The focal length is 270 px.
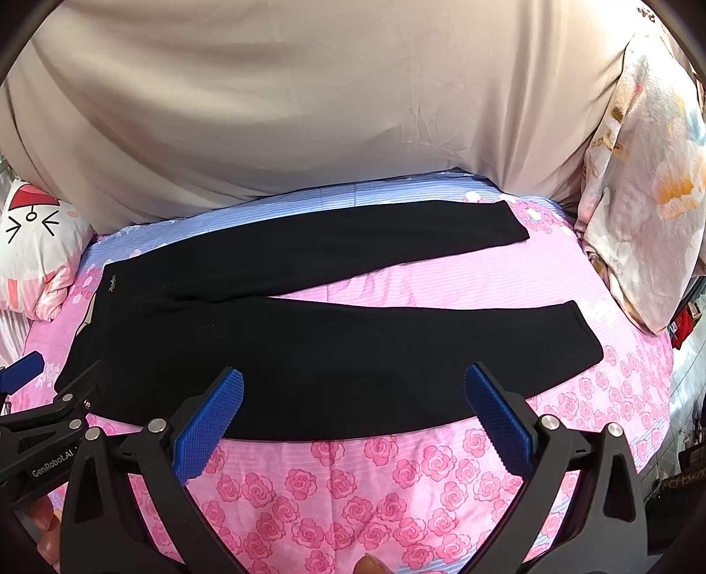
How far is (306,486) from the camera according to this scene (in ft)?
0.71

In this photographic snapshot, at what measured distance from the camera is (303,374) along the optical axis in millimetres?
294

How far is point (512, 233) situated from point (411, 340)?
0.996 feet

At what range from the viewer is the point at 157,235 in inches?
20.39

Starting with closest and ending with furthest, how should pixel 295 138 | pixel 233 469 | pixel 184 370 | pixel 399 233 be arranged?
1. pixel 233 469
2. pixel 184 370
3. pixel 295 138
4. pixel 399 233

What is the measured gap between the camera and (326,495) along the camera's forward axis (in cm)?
21.0

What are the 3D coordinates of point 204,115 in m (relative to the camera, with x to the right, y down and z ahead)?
(-0.217, -0.258, 0.299)

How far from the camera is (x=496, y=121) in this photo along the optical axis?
1.239ft

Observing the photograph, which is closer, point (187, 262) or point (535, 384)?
point (535, 384)

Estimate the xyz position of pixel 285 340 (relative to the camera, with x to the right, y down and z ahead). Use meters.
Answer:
(-0.080, 0.064, 0.324)

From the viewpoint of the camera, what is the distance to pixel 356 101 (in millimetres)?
331

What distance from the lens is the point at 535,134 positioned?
37.3cm

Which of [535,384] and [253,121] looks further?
[253,121]

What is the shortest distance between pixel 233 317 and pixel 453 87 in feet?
1.60

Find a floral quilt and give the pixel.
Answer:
[639, 198]

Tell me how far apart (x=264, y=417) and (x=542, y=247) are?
532mm

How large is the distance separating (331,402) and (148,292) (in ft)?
1.21

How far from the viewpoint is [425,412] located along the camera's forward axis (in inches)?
10.22
